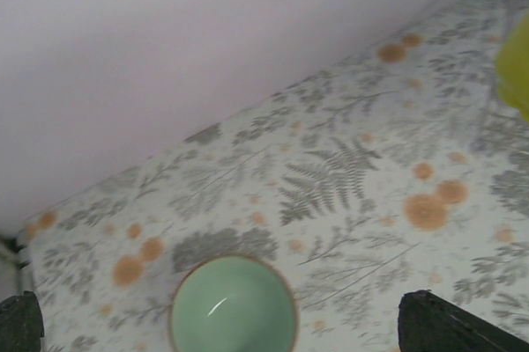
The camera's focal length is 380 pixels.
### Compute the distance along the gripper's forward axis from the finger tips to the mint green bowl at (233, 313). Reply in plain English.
Roughly 221mm ahead of the tips.

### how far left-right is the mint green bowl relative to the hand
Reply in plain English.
18mm to the right, more or less.

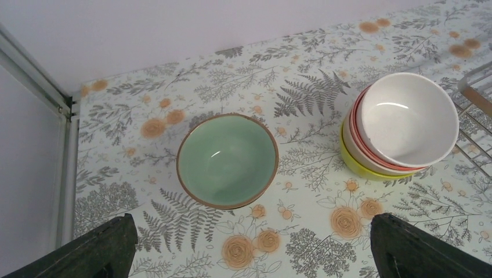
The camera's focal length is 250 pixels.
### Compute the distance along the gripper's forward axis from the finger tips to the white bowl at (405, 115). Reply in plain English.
Roughly 247mm ahead of the tips.

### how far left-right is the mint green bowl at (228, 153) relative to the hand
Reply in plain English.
30mm to the left, more or less.

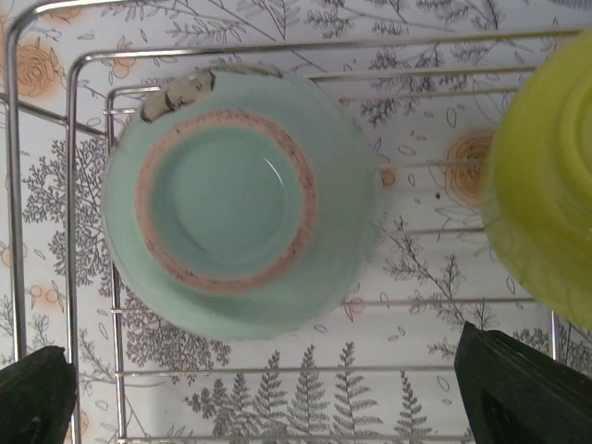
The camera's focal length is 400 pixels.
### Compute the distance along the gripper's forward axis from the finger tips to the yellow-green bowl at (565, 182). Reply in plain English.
Roughly 35mm ahead of the tips.

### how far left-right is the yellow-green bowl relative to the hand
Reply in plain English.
84mm to the right, more or less.

